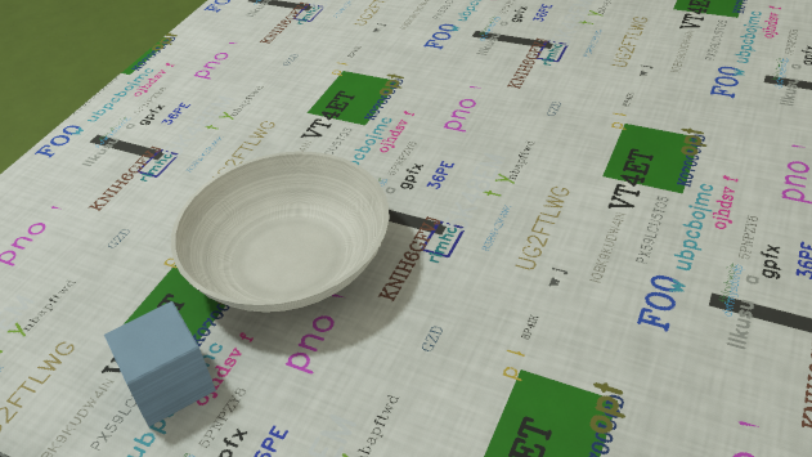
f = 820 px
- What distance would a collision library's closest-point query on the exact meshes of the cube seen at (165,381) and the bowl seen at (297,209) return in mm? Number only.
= 17
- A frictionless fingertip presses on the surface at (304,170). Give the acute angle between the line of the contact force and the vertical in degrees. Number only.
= 59
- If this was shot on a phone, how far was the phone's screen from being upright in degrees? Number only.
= 44
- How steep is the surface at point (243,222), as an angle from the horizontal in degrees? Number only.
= 34
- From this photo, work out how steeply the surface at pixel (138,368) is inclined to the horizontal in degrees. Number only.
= 1
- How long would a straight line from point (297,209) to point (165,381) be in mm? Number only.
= 171
